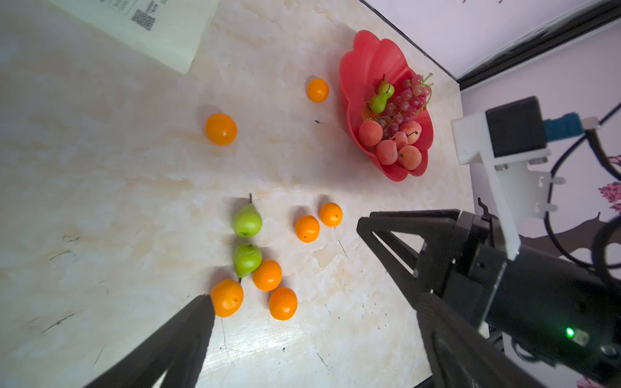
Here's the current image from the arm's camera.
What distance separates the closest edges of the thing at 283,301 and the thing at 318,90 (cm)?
24.5 centimetres
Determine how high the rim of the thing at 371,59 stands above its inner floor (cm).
4.9 centimetres
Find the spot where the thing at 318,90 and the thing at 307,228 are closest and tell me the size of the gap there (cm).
16.3 centimetres
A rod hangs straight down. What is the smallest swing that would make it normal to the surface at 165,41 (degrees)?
14°
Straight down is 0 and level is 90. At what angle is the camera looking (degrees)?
34°
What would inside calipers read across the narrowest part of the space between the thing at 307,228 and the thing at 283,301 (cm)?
5.4 centimetres
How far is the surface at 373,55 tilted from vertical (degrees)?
42°
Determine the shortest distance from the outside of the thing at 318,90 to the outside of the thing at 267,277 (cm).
22.0 centimetres
